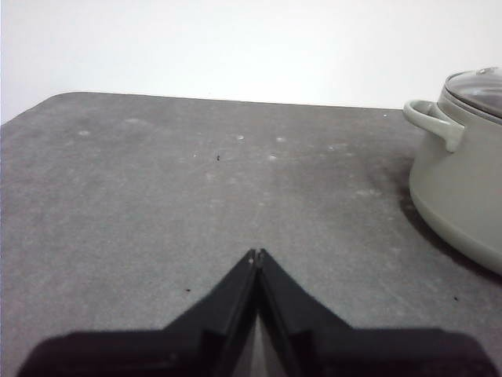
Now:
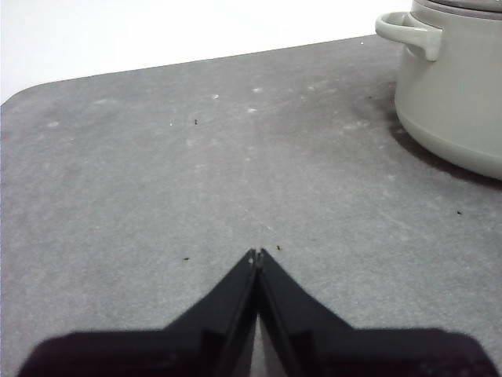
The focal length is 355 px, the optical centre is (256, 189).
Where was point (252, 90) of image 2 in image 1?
[276, 139]
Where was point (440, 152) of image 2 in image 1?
[445, 236]
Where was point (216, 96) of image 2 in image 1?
[241, 137]
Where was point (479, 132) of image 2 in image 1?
[485, 226]
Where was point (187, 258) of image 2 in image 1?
[188, 290]
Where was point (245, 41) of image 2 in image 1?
[276, 91]
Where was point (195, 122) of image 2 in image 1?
[218, 158]
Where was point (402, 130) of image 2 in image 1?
[412, 207]
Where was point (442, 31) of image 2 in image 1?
[464, 128]
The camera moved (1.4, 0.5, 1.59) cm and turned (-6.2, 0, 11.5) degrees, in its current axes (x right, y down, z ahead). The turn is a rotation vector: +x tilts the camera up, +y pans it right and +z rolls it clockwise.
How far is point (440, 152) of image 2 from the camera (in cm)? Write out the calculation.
Same point in image 1: (445, 236)
Lens distortion: small
Corrected for the turn = (445, 236) rotated by (6.2, 0, -11.5) degrees = (446, 159)
Parallax in y = 159 - 152 = 7 px, too small to triangulate
Estimated depth ≈ 32.0 cm
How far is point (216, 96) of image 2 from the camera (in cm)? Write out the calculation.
Same point in image 1: (241, 137)
Lens distortion: small
Corrected for the turn = (241, 137) rotated by (6.2, 0, -11.5) degrees = (226, 101)
Parallax in x = 226 - 216 = 10 px
Pixels from centre = 226 - 256 = -30 px
Depth = (focal length · move right - pixels from centre · move ahead) / parallax = (355 · 1.4 - (-30) · 1.59) / 10 = (497 - (-47.7)) / 10 = 544.7 / 10 = 54.5 cm
